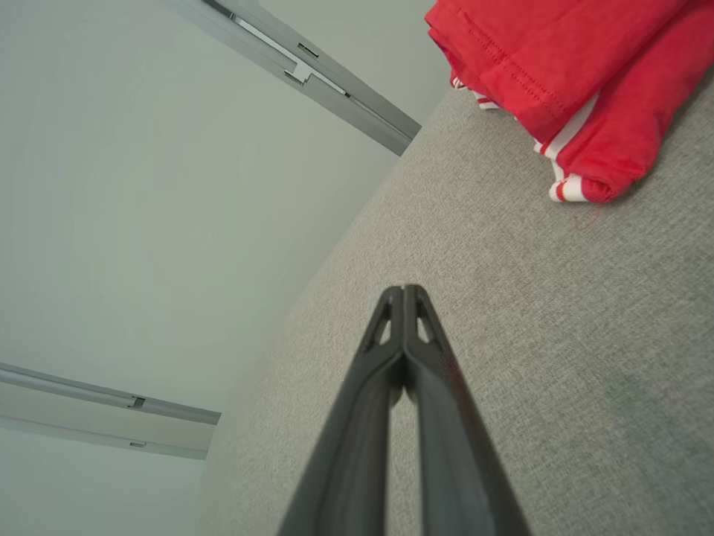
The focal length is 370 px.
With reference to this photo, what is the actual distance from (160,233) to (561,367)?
2.478 feet

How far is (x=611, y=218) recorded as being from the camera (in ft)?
0.47

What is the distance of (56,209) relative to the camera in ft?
2.25

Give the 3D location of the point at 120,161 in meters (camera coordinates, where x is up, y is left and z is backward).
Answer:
(0.181, 0.401, -0.650)

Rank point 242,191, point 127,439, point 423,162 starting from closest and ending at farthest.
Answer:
point 423,162, point 242,191, point 127,439

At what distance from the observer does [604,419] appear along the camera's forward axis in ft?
0.40

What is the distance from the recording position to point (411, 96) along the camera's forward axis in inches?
24.73

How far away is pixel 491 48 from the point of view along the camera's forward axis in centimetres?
17.3

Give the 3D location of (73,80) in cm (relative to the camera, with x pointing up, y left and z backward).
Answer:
(28.4, 42.9, -57.4)

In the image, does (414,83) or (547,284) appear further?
(414,83)

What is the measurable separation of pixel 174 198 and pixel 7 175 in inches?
10.36

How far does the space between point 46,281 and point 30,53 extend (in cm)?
42.7

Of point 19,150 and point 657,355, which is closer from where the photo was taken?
point 657,355

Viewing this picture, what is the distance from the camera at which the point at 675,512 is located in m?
0.10

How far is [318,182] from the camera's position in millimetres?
702

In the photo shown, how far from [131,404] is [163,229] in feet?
1.83

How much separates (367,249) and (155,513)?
94.0 cm

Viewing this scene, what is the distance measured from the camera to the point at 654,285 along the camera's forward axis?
12.2 centimetres

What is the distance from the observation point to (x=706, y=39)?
0.413 ft

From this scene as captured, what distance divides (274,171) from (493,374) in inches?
23.73

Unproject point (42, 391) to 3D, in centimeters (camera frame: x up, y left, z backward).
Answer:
(-30.4, 77.4, -94.5)

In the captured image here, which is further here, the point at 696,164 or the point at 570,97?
the point at 570,97

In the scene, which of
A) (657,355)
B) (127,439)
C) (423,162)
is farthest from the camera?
(127,439)
